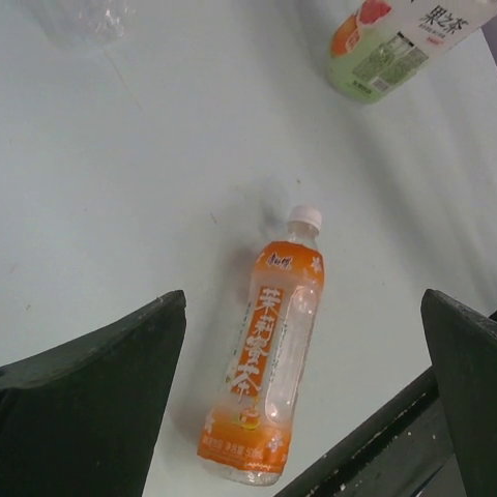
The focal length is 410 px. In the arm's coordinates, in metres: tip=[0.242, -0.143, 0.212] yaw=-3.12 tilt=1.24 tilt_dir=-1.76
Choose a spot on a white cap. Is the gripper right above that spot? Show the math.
White cap: pixel (308, 214)
Where the gripper would land: (171, 340)
Error right in the picture ≈ 0.099 m
Error up in the picture ≈ 0.111 m
Picture right, in the arm's axes = (cos(yaw), sin(yaw)) = (cos(-3.12), sin(-3.12)) = (-1.000, -0.022)
Picture up, in the arm's axes = (-sin(yaw), cos(yaw)) = (0.022, -1.000)
Move = error right × picture right + error up × picture up = 0.099 × (-1.000, -0.022) + 0.111 × (0.022, -1.000) = (-0.097, -0.113) m
New position = tip + move = (0.242, -0.143) + (-0.097, -0.113) = (0.145, -0.256) m
Distance to move = √((-0.097)² + (-0.113)²) = 0.149 m
Lined up (within 0.02 m)? 0.149 ≥ 0.02, so no
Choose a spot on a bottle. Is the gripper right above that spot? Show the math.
Bottle: pixel (245, 434)
Where the gripper would land: (171, 340)
Error right in the picture ≈ 0.043 m
Error up in the picture ≈ -0.065 m
Picture right, in the arm's axes = (cos(yaw), sin(yaw)) = (cos(-3.12), sin(-3.12)) = (-1.000, -0.022)
Picture up, in the arm's axes = (-sin(yaw), cos(yaw)) = (0.022, -1.000)
Move = error right × picture right + error up × picture up = 0.043 × (-1.000, -0.022) + (-0.065) × (0.022, -1.000) = (-0.044, 0.064) m
New position = tip + move = (0.242, -0.143) + (-0.044, 0.064) = (0.198, -0.079) m
Distance to move = √((-0.044)² + 0.064²) = 0.078 m
Lined up (within 0.02 m)? 0.078 ≥ 0.02, so no
